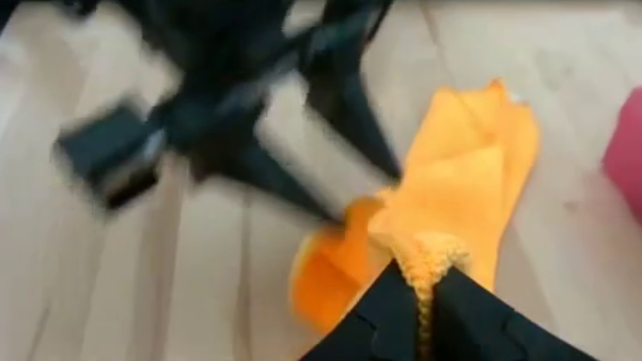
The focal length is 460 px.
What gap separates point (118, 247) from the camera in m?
0.31

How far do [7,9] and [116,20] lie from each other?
10.5 centimetres

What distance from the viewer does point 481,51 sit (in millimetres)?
459

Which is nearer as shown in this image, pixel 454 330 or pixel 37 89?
pixel 454 330

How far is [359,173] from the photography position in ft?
1.15

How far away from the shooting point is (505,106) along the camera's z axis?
37.8cm

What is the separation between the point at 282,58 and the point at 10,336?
0.22 meters

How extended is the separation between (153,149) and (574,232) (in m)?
0.28

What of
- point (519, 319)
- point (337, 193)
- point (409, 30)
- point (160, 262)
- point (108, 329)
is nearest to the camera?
point (519, 319)

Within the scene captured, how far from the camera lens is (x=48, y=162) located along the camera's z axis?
0.36 m

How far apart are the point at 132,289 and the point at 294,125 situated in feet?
0.57

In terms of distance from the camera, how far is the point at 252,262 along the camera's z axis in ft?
0.99

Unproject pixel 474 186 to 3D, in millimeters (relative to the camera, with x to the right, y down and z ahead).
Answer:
(110, 4, 317)

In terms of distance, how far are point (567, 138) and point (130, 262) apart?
353 mm

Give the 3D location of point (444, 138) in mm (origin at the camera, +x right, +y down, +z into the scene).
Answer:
(99, -34, 357)

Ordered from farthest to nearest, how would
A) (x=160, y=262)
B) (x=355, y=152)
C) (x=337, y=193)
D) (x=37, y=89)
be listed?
(x=37, y=89)
(x=337, y=193)
(x=160, y=262)
(x=355, y=152)

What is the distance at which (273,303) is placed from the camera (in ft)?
0.93

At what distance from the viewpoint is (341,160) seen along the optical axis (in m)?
0.36

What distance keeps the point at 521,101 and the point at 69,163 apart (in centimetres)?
37.0

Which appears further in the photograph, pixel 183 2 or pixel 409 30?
pixel 409 30

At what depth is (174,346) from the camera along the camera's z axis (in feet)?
0.88

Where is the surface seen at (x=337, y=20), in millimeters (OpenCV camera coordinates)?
(9, -82, 238)

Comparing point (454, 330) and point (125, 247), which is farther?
point (125, 247)
